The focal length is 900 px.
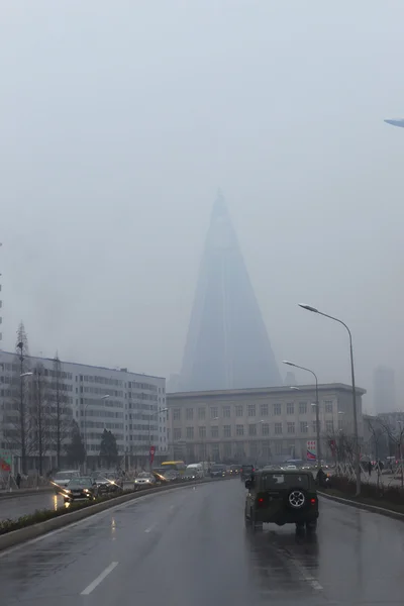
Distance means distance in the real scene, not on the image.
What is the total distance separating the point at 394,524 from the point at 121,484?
44371mm

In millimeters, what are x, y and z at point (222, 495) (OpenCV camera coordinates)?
(1220, 11335, 52906)

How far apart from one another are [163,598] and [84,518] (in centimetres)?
2031

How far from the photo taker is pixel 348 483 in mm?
48188

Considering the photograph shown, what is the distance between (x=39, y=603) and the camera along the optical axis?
1251 centimetres

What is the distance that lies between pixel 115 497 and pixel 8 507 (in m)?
5.28

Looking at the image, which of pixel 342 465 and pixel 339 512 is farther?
pixel 342 465

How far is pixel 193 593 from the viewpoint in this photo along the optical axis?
43.7ft

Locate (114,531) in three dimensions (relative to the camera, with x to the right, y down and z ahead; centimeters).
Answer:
(-252, 659, 2586)

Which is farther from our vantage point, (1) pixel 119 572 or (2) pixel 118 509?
(2) pixel 118 509

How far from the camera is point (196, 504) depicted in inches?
1678

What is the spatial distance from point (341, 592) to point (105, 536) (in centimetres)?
1215

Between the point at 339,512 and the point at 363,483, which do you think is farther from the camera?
the point at 363,483

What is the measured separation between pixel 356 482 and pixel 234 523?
17824mm

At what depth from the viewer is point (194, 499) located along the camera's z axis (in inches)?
1900

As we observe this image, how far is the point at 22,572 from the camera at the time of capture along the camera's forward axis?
53.5 ft

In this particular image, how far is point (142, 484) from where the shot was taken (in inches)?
2840

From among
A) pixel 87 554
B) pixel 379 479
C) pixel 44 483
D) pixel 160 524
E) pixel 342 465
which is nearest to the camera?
pixel 87 554

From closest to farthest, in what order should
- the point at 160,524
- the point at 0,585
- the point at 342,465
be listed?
the point at 0,585 → the point at 160,524 → the point at 342,465

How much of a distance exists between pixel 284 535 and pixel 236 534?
160 cm

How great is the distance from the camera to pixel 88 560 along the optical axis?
1817cm

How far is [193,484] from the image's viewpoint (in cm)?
7938

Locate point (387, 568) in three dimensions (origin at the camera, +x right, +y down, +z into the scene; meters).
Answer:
(3.29, 4.70, 15.93)
